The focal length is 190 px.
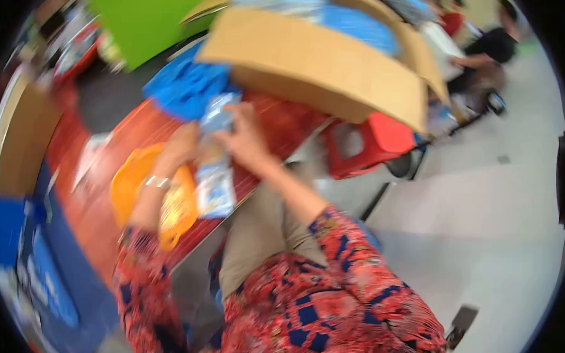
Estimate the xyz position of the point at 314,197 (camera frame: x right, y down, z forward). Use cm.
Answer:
(6.0, 3.9, 36.2)

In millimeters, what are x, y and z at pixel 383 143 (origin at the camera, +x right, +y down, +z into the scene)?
(463, -152, 792)

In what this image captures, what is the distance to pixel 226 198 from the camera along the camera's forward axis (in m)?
0.417

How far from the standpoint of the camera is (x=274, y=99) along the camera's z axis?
47.4 cm

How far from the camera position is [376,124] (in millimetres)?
772

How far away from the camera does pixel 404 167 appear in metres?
1.322

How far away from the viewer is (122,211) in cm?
29.4

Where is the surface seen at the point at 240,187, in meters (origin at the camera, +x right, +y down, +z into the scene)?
(-0.100, 0.027, 0.457)

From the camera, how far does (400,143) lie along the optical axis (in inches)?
32.62

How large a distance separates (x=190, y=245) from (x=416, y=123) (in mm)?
527

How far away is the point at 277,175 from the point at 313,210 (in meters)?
0.095

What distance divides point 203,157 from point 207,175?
42mm

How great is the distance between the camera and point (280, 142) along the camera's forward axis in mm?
458

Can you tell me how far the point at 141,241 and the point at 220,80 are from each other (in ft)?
1.289

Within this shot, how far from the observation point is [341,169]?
113.1cm

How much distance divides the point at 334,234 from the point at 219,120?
1.141 feet

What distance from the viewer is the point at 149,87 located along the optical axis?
0.391m
